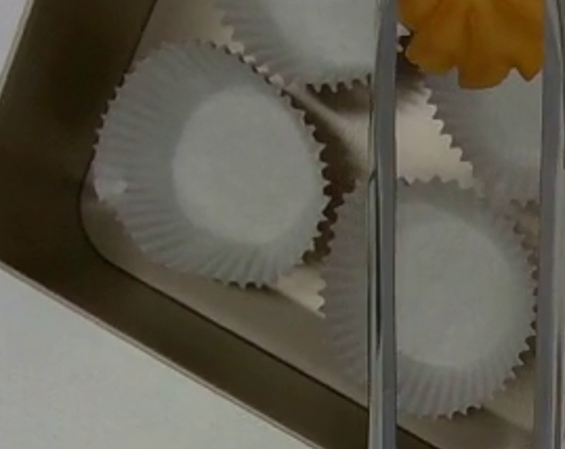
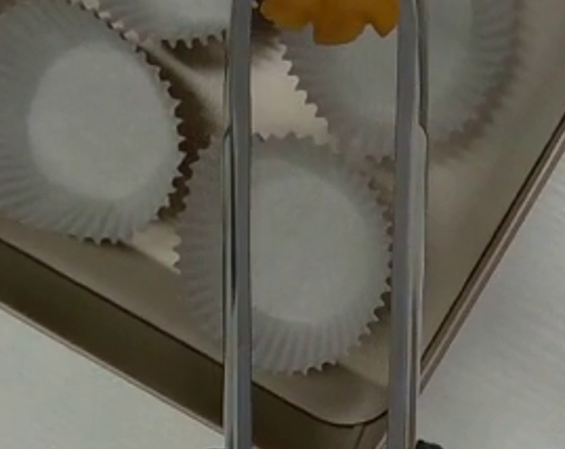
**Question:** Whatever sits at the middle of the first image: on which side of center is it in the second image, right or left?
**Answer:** Left.

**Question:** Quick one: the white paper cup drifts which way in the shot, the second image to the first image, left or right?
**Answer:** Right.

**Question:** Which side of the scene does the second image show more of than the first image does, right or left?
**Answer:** Right.

